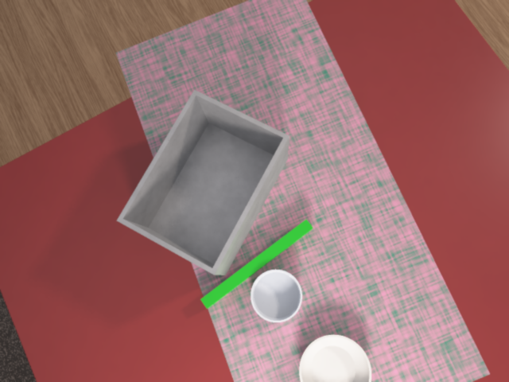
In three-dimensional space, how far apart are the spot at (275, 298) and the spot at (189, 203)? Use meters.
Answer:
0.189 m
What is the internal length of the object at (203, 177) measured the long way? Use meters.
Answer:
0.186 m
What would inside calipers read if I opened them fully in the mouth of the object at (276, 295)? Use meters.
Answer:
0.066 m
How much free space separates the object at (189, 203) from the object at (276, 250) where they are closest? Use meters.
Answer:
0.007 m
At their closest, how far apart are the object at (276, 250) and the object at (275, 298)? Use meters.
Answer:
0.008 m
